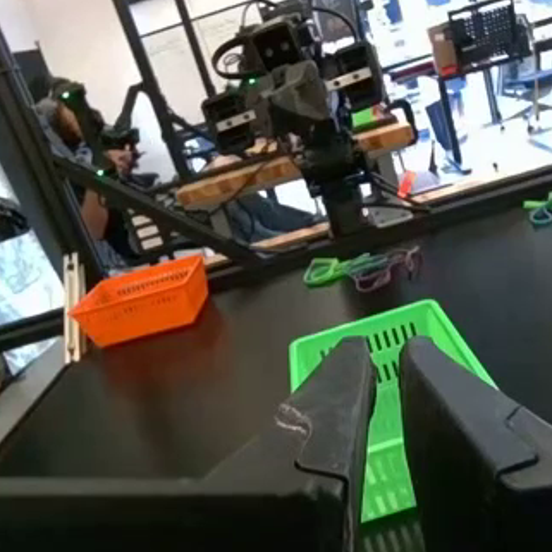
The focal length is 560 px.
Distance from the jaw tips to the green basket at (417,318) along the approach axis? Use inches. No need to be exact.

11

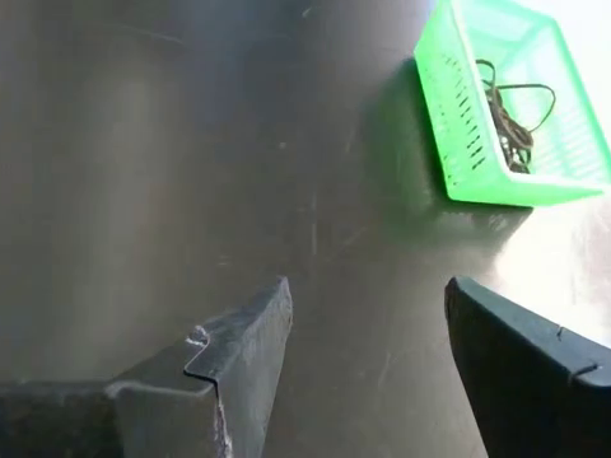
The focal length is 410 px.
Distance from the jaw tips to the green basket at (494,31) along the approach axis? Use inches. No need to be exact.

10

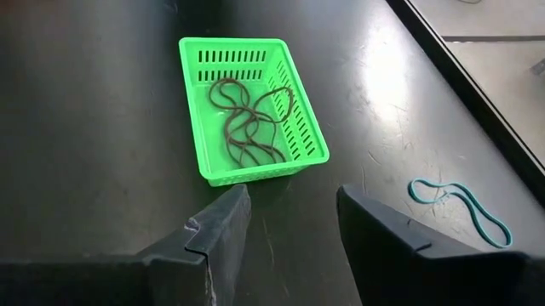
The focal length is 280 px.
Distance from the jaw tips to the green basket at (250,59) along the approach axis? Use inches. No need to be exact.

9

